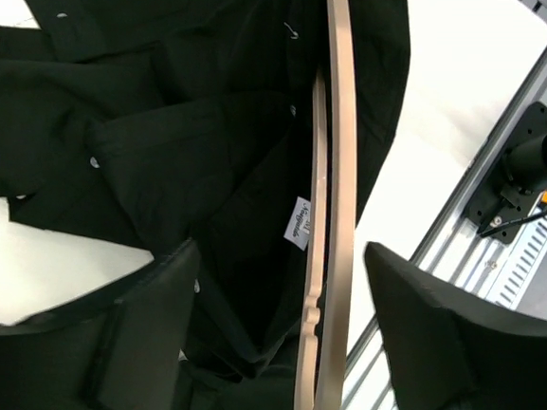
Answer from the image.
Prompt: Which is nearer to us in this shot, the spot at pixel (177, 158) or the spot at pixel (513, 136)?
Response: That's the spot at pixel (177, 158).

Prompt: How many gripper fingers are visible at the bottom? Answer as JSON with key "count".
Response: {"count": 2}

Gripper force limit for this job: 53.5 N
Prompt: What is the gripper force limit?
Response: The gripper force limit is 53.5 N.

Prompt: Given the spot at pixel (523, 43) and the black cloth located at (172, 141), return the one closer to the camera.
Response: The closer one is the black cloth located at (172, 141).

Prompt: Tell me which of the spot at pixel (106, 368) and the spot at pixel (231, 102) sits nearer to the lens.
Response: The spot at pixel (106, 368) sits closer.

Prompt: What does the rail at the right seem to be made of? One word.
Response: Metal

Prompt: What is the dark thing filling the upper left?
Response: It is a piece of black fabric, probably a garment.

